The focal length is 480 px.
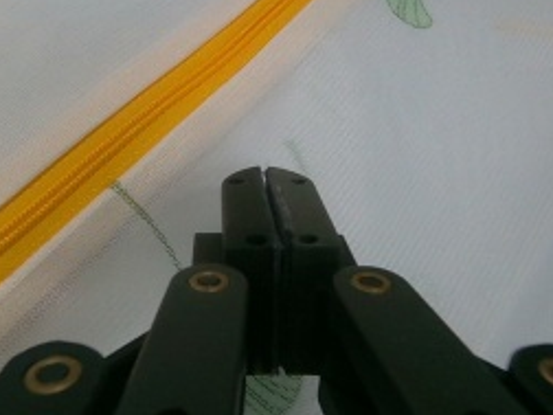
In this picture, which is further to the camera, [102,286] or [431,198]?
[431,198]

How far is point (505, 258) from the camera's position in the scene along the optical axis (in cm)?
13.5

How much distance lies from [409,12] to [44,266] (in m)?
0.135

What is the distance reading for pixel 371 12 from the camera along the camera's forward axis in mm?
157

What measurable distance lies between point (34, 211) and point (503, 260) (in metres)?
0.122

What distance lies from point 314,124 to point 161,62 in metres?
0.047

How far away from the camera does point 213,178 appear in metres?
0.126

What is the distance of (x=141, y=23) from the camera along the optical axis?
13.7 cm

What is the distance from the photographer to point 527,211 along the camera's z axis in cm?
14.2

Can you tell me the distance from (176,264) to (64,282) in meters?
0.024

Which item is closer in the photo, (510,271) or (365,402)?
(365,402)

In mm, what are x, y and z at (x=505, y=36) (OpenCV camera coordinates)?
(75, -56, 165)

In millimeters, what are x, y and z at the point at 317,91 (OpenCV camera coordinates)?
(12, -34, 143)

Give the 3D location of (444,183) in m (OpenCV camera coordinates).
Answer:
(0.047, -0.007, 0.139)

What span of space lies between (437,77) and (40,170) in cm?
11.8

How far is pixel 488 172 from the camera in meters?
0.144

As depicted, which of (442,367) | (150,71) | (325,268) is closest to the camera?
(442,367)

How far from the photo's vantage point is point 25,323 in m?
0.095

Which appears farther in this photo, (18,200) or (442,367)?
(18,200)

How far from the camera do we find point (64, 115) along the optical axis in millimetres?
121

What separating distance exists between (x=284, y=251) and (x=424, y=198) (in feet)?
0.229

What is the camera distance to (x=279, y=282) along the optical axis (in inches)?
3.11

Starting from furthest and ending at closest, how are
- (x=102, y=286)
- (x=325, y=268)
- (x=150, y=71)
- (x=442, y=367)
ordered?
(x=150, y=71) → (x=102, y=286) → (x=325, y=268) → (x=442, y=367)
